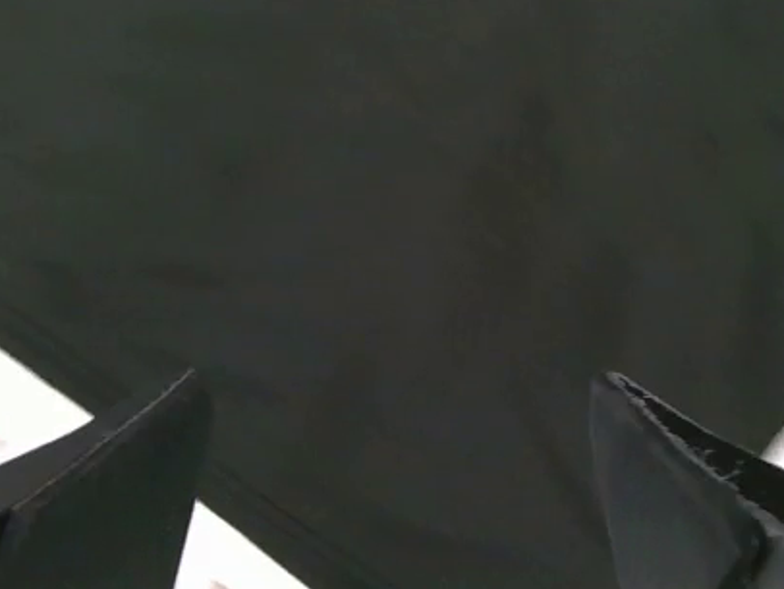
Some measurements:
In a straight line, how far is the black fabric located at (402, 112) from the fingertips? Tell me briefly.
roughly 16.8 cm
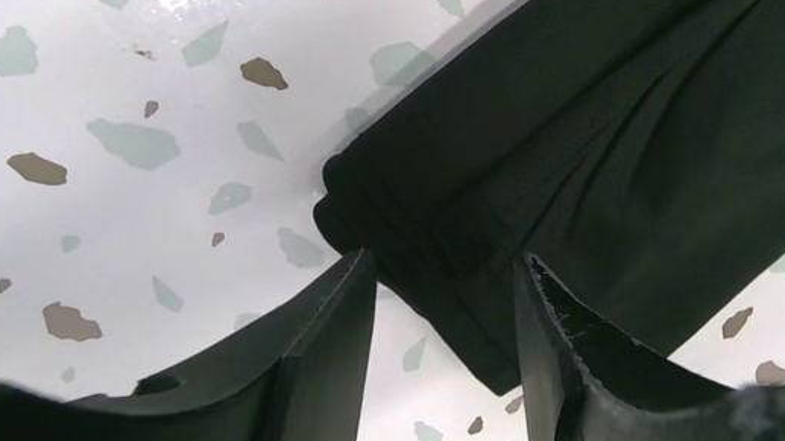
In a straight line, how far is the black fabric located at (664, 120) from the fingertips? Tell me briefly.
roughly 8.4 cm
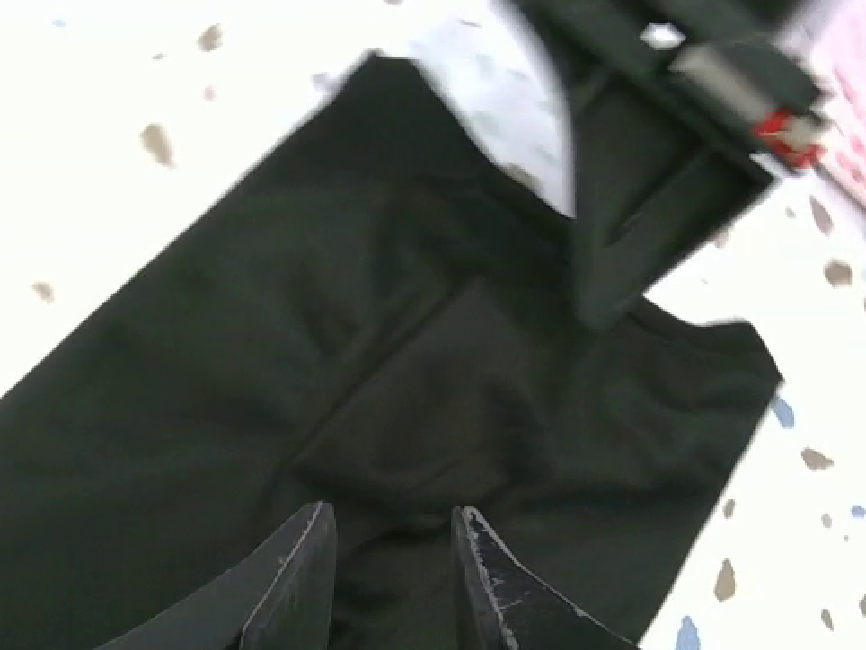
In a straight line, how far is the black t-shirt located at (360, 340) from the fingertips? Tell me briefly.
roughly 13.4 cm
